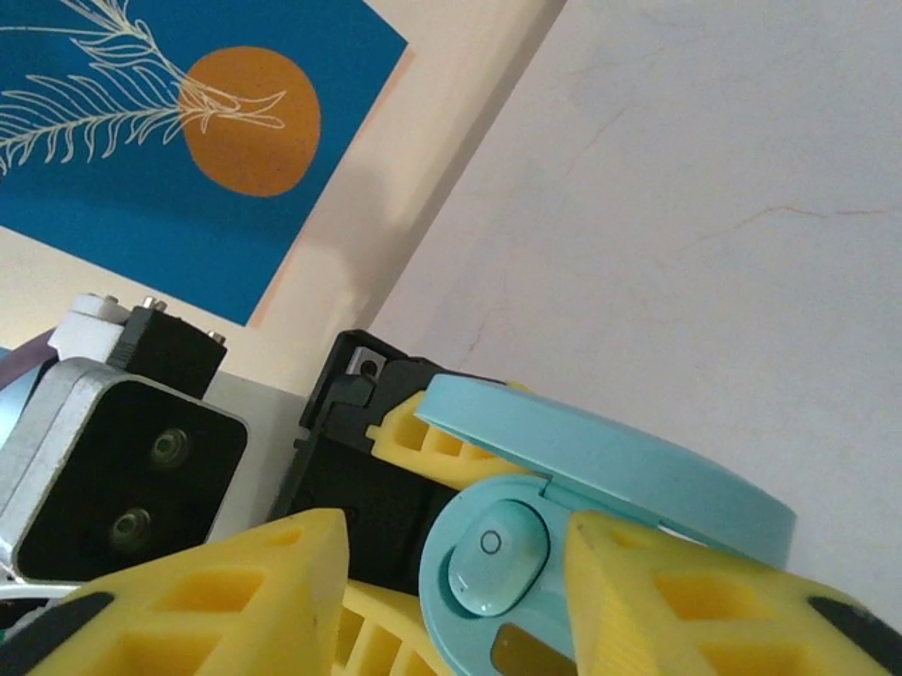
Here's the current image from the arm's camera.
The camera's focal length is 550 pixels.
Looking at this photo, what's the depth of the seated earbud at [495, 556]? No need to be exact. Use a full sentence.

The depth of the seated earbud at [495, 556] is 10 centimeters.

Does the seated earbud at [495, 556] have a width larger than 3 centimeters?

no

